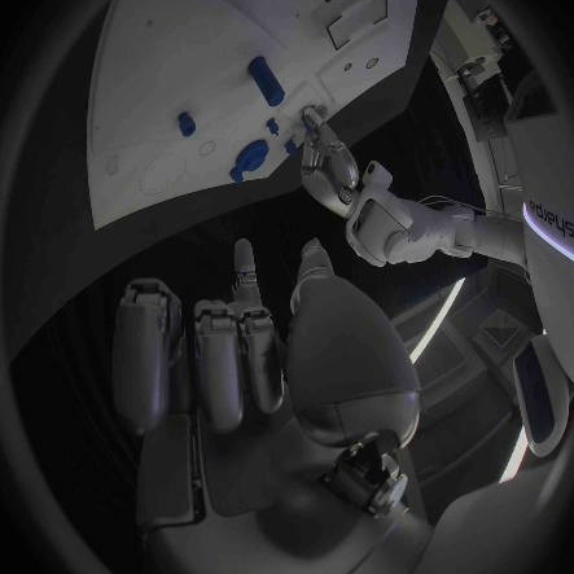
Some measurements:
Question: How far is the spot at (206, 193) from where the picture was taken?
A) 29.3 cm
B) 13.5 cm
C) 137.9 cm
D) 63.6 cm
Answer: A)

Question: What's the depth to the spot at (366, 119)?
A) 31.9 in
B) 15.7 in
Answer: B)

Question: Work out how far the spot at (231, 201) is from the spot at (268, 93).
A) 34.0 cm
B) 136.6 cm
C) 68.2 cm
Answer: A)

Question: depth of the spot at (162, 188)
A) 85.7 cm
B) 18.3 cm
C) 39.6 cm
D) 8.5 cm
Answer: B)

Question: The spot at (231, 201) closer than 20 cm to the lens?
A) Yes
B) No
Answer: B)

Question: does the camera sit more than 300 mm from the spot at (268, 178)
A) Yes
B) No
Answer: A)

